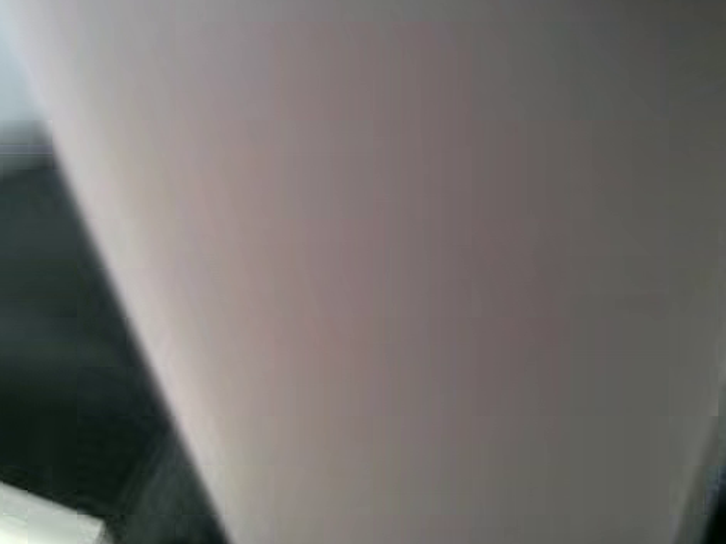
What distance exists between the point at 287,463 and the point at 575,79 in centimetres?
3.8

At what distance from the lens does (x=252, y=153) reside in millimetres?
41

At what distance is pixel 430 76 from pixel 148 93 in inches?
0.76

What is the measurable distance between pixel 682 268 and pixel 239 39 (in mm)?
34

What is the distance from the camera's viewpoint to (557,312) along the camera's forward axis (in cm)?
4.3

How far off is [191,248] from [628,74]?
32mm

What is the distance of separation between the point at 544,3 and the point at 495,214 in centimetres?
1.2

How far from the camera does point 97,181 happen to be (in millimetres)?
49

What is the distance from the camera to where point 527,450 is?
4.9 centimetres

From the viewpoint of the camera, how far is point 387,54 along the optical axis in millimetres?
37

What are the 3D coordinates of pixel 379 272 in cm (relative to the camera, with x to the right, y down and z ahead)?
(0.1, 0.0, 4.2)

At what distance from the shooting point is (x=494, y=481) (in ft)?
0.17

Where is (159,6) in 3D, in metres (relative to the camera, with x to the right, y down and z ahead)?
(-0.013, -0.016, 0.039)

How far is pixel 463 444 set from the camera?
49 mm

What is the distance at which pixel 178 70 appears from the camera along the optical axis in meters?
0.04

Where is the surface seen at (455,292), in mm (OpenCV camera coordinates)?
(6, 1, 42)

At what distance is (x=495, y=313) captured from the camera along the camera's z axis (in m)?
0.04
